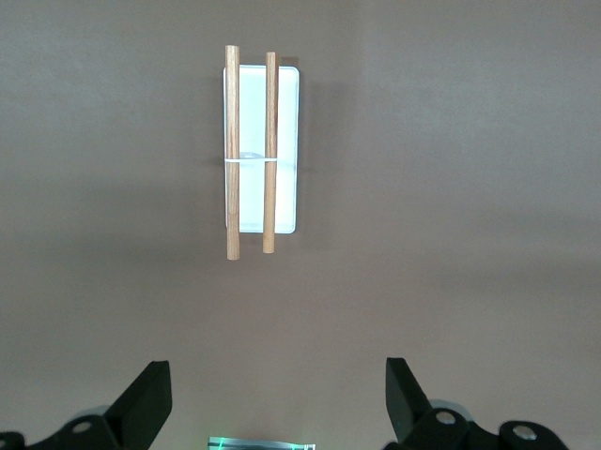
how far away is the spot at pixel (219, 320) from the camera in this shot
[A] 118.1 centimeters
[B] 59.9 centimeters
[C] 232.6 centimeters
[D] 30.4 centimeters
B
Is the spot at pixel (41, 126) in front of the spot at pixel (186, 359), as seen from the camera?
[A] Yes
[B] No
A
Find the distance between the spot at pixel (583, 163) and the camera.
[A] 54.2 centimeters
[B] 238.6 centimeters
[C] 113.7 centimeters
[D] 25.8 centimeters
A
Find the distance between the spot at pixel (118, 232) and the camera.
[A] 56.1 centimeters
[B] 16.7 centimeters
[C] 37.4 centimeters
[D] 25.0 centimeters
A
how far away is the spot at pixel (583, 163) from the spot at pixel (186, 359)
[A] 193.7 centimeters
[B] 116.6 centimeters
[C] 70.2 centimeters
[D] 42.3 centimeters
C
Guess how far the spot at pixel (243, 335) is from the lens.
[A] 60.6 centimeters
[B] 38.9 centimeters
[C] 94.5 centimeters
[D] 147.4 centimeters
A
